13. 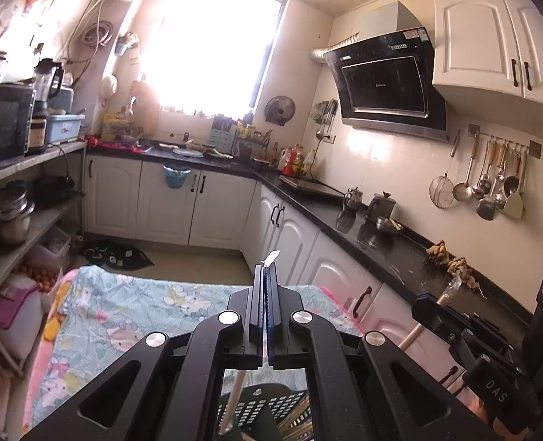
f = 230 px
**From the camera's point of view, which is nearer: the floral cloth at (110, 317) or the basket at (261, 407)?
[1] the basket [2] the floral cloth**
1

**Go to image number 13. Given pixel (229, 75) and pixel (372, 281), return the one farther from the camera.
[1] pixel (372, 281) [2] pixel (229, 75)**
2

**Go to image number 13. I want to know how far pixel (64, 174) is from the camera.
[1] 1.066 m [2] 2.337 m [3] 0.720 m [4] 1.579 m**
1

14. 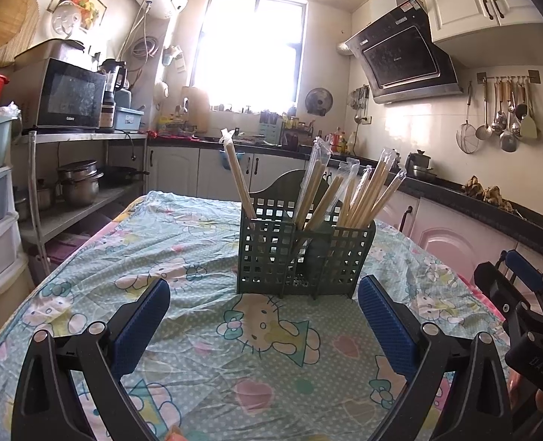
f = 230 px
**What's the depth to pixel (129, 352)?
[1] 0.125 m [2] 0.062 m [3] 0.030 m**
2

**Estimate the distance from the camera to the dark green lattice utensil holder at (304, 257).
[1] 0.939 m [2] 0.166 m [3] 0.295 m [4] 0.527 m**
3

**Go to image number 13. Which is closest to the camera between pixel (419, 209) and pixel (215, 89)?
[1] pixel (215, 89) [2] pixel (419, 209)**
2

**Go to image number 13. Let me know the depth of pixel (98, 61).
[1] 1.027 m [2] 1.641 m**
1

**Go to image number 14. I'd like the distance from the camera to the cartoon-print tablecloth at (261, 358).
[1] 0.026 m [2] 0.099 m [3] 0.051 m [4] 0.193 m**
4

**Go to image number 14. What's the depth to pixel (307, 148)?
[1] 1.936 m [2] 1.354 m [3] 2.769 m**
1

